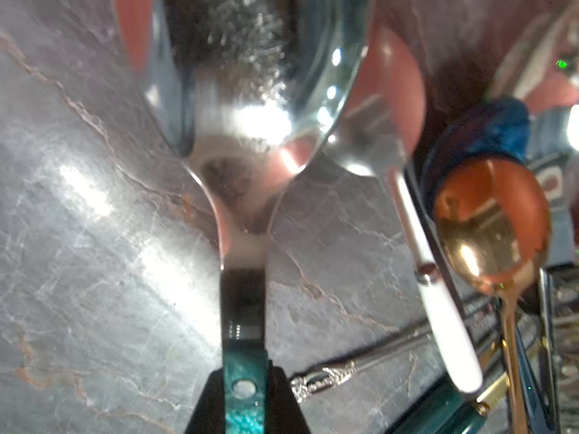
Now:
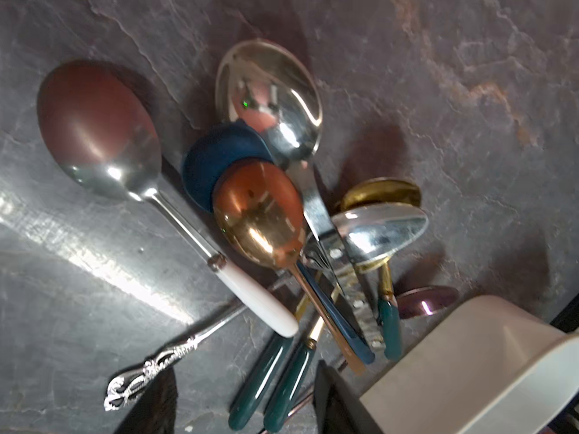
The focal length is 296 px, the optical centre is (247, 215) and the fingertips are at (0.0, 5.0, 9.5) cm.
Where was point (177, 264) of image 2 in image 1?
[363, 268]
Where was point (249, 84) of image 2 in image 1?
out of view
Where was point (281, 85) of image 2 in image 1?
out of view
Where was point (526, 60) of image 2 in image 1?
out of view
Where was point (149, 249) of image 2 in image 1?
[342, 243]
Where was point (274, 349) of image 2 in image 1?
[437, 403]
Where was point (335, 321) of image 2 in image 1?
[522, 386]
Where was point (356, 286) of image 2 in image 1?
[578, 345]
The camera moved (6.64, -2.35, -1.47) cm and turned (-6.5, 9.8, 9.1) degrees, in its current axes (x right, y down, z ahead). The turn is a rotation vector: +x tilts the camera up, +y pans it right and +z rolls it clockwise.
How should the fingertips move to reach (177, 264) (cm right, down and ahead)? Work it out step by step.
In image 1: (363, 268)
Lens distortion: small
With the camera's turn undone = (363, 268) rotated by (6.5, -9.8, -9.1) degrees = (311, 218)
Parallax in x = 311 − 177 = 134 px
Pixels from centre = 311 − 247 = 64 px
Depth = (focal length × move right − pixels from centre × move ahead) ÷ parallax = (296 × 6.64 − 64 × (-1.47)) ÷ 134 = (1965.44 − (-94.08)) ÷ 134 = 2059.52 ÷ 134 = 15.4 cm
Right of the camera ≈ -3.7 cm
Down from the camera ≈ 2.4 cm
From the fingertips = (right, down, depth) − fingertips = (-3.7, 2.4, 15.4) − (0.0, 5.0, 9.5) = (-3.7, -2.6, 5.9) cm
Is that point where the fingertips would close? no
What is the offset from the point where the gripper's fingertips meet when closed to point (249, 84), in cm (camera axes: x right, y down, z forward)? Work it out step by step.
In image 1: out of view, so can't triangulate
Depth ≈ 10.6 cm
Right of the camera ≈ 0.1 cm
Down from the camera ≈ -4.4 cm
From the fingertips = (right, down, depth) − fingertips = (0.1, -4.4, 10.6) − (0.0, 5.0, 9.5) = (0.1, -9.4, 1.1) cm
Is that point where the fingertips would close? no
